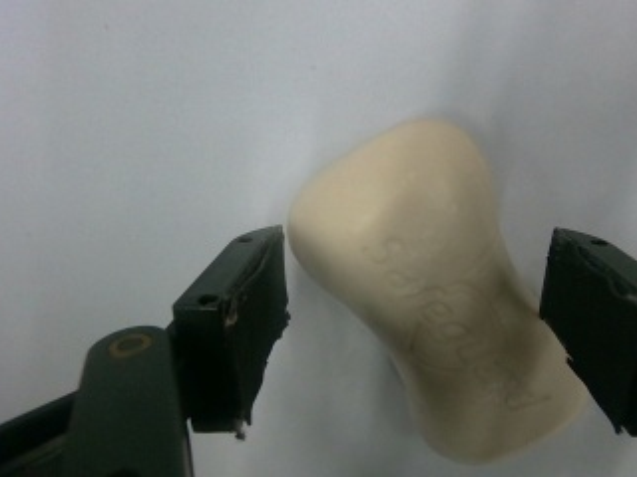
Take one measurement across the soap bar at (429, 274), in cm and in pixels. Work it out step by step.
Physical size ≈ 8.9 cm
Endpoints: (354, 149), (531, 442)
Size in the image = √((531 - 354)² + (442 - 149)²) = 342 px
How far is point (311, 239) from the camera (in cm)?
10.4
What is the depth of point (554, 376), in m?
0.100
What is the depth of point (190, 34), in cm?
11.5
